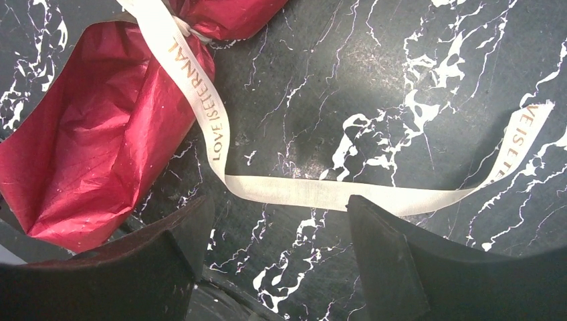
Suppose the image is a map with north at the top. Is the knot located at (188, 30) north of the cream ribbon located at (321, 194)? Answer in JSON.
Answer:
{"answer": "yes"}
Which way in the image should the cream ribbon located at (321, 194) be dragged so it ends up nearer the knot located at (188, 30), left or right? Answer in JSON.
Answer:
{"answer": "left"}
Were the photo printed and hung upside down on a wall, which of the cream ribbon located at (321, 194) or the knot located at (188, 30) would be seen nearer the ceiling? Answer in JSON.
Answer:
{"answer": "the cream ribbon"}
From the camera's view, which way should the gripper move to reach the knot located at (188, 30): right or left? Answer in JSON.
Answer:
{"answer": "left"}
